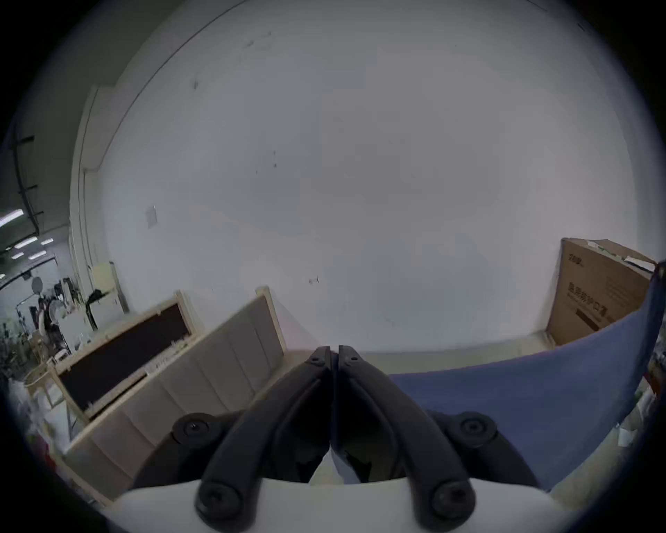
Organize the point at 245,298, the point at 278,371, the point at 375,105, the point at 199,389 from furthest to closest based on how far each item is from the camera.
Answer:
the point at 245,298 → the point at 278,371 → the point at 375,105 → the point at 199,389

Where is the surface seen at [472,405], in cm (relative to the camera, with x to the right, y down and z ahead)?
(48.8, 48.4, 46.6)

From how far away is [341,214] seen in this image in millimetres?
771

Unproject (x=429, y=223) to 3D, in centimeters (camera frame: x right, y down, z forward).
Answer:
(36.7, -16.8, 68.6)

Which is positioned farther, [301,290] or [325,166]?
[301,290]

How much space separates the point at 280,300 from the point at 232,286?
32.4 cm

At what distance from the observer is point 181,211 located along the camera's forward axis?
1.005 metres

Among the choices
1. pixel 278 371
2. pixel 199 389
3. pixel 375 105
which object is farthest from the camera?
pixel 278 371

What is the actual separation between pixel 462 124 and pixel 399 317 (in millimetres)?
856

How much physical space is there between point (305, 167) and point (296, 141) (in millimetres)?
128

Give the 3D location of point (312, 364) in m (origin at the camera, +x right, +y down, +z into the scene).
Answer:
(-0.010, 0.048, 0.090)

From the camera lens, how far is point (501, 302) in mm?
675

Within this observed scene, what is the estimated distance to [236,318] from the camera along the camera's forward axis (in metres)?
0.725

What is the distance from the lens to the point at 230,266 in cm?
99.5

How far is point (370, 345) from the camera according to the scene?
0.906 metres

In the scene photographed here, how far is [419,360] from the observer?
775mm

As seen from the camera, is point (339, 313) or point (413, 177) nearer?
point (413, 177)

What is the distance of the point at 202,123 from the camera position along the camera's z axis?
0.793 m

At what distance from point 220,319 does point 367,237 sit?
3.518 ft

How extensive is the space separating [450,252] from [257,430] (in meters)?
0.817

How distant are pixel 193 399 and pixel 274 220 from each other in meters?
0.784

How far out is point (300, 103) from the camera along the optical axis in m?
0.661
